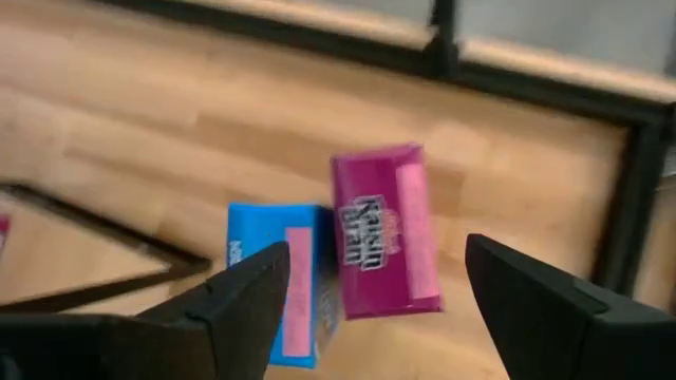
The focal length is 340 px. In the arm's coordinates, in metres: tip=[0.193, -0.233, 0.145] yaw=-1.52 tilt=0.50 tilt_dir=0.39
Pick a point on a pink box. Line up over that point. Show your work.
Pink box: at (385, 229)
Spot straight below the gripper: (383, 245)
Gap right in the image ≈ 0.000 m
Gap up in the image ≈ 0.006 m
Image right, in the arm's axes = (cos(yaw), sin(yaw)) = (cos(-1.52), sin(-1.52)) = (0.051, -0.999)
Image up, in the arm's axes = (-sin(yaw), cos(yaw)) = (0.999, 0.051)
Move = gap right × image right + gap up × image up = 0.000 × (0.051, -0.999) + 0.006 × (0.999, 0.051) = (0.006, 0.000) m
Target = tip + move = (0.193, -0.233) + (0.006, 0.000) = (0.199, -0.233) m
Distance to move = √(0.006² + 0.000²) = 0.006 m
Already lined up (within 0.02 m)? 0.006 < 0.02, so yes
